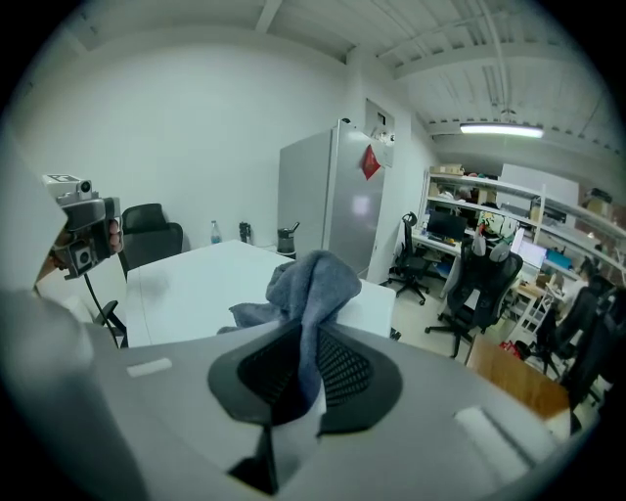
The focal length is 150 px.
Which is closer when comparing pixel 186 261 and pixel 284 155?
pixel 186 261

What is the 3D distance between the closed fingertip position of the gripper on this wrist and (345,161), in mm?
703

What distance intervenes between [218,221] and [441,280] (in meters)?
3.375

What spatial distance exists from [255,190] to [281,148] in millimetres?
390

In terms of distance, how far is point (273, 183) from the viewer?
1079mm

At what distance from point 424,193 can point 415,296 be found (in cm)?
184.0

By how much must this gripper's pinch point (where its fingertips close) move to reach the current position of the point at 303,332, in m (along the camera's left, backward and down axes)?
(-0.001, 0.008, 0.008)

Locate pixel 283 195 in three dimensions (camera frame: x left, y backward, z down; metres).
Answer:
(0.206, -0.984, -0.374)

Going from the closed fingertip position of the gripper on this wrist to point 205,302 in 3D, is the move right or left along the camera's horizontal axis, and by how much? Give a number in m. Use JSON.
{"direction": "left", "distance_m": 0.143}

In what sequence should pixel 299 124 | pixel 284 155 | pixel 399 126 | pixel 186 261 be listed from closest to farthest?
pixel 186 261
pixel 284 155
pixel 299 124
pixel 399 126

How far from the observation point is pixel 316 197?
0.730 meters

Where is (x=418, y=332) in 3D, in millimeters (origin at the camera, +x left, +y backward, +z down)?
(-1107, -1230, 878)

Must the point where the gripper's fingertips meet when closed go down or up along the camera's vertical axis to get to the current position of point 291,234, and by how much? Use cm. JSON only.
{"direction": "up", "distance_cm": 11.3}

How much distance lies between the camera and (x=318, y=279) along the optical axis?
0.354 ft

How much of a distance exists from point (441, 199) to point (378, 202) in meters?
2.192

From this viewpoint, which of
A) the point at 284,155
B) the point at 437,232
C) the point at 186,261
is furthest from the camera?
the point at 437,232

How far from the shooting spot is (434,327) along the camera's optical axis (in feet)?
3.783

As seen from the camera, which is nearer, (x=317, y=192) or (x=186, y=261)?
(x=186, y=261)

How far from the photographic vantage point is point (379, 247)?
5.392 feet

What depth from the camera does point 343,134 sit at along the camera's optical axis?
56.0cm

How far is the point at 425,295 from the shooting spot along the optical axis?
1.817 metres

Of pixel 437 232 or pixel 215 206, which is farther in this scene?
pixel 437 232

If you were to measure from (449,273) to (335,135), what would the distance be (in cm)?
247.8

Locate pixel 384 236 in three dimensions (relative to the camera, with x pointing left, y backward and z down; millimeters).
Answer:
(-856, -1641, -147)

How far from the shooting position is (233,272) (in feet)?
0.839

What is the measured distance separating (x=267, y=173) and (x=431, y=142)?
10.854 feet

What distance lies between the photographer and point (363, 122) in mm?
1018
